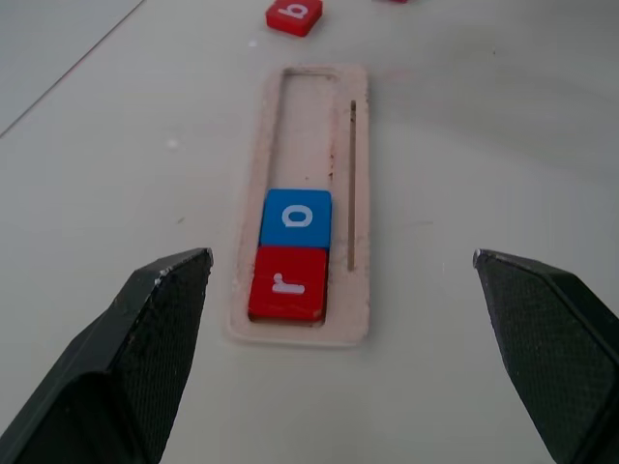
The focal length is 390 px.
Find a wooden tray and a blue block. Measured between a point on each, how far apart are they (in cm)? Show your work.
Wooden tray: at (312, 126), depth ≈ 21.0 cm
Blue block: at (297, 215), depth ≈ 17.9 cm
Offset across the image ≈ 5.1 cm
Depth offset = 21.0 - 17.9 = 3.1 cm
Total distance = √(offset across the image² + depth offset²) = √(5.1² + 3.1²) = 6.0 cm
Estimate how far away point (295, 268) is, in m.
0.165
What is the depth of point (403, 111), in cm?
21.3
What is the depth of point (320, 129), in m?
0.209
